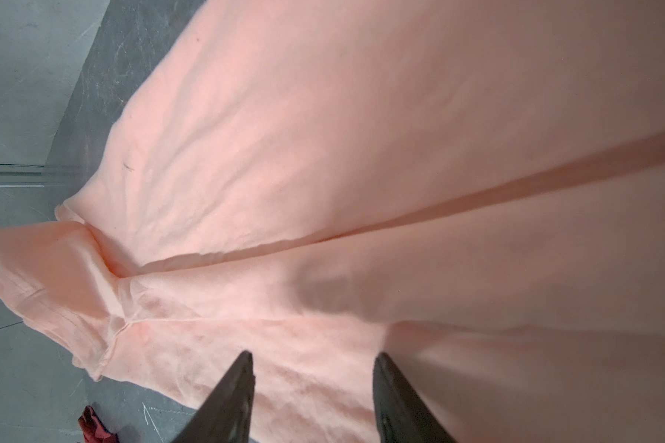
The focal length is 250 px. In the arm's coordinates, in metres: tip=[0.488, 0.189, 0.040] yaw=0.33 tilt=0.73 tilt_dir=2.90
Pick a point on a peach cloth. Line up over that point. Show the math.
Peach cloth: pixel (397, 176)
Where the gripper would land: (341, 337)
Gap right in the picture: about 0.024 m
Gap up in the picture: about 0.066 m
Picture right, in the arm's axes = (cos(yaw), sin(yaw)) = (cos(0.33), sin(0.33)) = (0.946, 0.324)
Picture up, in the arm's axes = (-sin(yaw), cos(yaw)) = (-0.324, 0.946)
Move = gap right * picture right + gap up * picture up = 0.024 * (0.946, 0.324) + 0.066 * (-0.324, 0.946) = (0.001, 0.070) m
Goal = tip + move = (0.488, 0.189) + (0.001, 0.070) = (0.489, 0.259) m
Distance to move = sqrt(0.001^2 + 0.070^2) = 0.070 m
Lined up already (within 0.02 m)? 0.070 >= 0.02, so no
